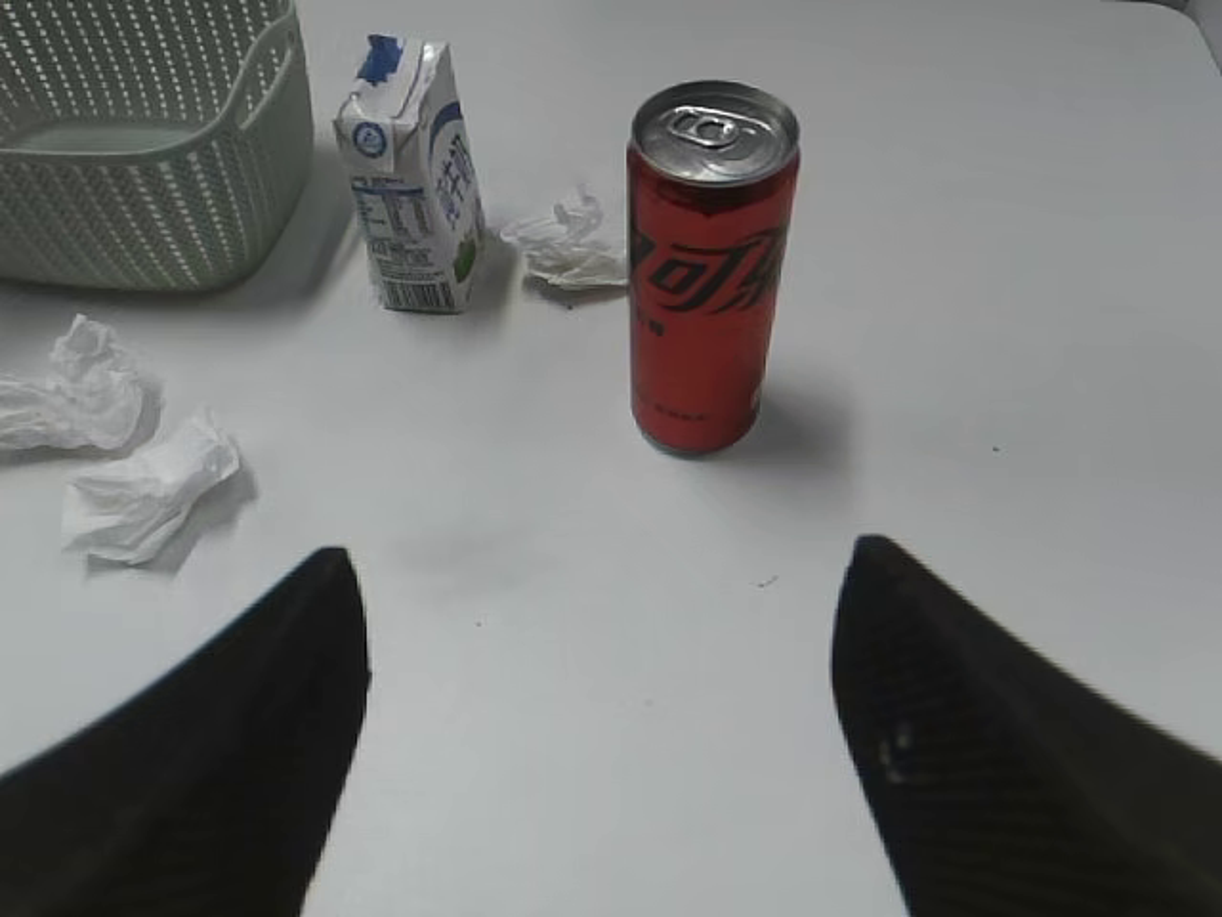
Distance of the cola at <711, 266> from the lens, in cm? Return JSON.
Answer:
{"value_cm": 31.3}
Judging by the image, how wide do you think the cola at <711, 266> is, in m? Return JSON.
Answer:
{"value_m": 0.055}
